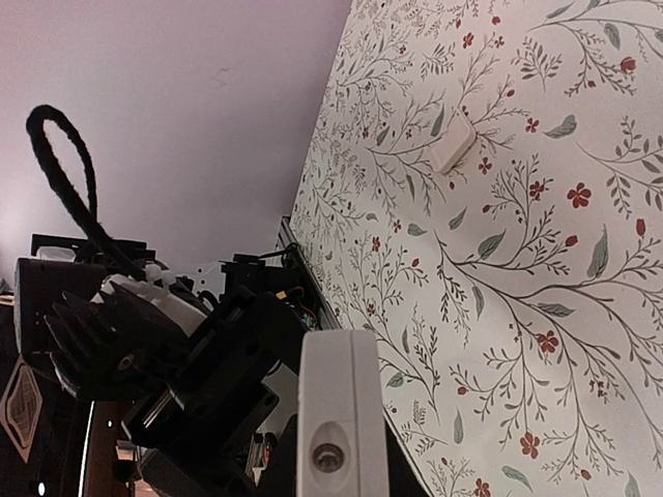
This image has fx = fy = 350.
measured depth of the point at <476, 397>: 0.24 meters
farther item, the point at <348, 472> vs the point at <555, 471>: the point at <555, 471>
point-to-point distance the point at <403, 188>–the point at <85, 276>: 0.31 meters
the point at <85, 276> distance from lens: 0.17 meters
